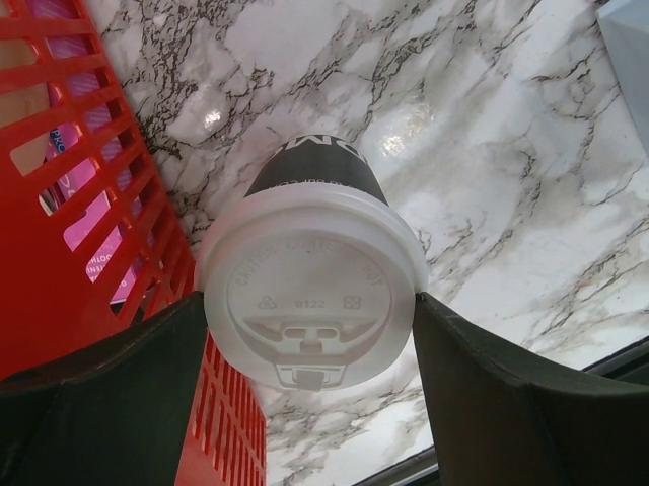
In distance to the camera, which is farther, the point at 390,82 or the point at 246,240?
the point at 390,82

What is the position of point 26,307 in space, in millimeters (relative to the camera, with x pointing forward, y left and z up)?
(114, 87, -17)

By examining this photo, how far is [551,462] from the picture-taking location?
60 millimetres

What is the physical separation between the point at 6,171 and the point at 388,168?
182mm

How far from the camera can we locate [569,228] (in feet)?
0.864

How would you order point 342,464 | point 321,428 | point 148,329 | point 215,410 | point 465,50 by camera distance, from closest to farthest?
1. point 148,329
2. point 465,50
3. point 215,410
4. point 321,428
5. point 342,464

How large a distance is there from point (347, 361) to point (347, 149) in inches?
4.64

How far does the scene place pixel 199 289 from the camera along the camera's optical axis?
0.449 ft

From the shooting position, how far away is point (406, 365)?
344 millimetres

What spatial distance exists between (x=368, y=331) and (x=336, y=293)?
0.82 inches

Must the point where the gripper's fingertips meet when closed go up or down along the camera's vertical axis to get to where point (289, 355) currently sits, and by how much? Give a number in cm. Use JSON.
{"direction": "down", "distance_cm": 2.1}

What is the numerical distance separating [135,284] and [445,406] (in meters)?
0.142

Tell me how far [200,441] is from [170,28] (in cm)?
21.4

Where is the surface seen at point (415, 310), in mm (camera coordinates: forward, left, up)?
(137, -30, -22)

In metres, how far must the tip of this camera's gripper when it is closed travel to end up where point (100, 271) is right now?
0.084

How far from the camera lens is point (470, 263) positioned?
28.0cm

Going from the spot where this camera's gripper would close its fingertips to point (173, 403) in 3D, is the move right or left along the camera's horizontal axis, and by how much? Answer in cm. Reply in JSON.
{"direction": "left", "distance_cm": 3.6}

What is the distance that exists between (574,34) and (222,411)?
0.968 feet

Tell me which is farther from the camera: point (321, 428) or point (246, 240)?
point (321, 428)

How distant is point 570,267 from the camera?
28.3 cm

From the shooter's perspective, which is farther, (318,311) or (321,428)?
(321,428)

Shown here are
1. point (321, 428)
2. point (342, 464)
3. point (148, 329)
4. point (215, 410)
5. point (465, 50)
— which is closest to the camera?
point (148, 329)

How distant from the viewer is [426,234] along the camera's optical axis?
0.873 ft

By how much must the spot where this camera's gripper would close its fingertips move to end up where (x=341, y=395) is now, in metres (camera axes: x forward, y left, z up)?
(0.220, -0.019, -0.119)

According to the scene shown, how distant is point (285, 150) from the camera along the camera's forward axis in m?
0.212

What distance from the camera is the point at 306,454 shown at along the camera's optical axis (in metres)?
0.430

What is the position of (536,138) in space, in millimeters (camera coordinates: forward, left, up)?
(228, -121, 64)
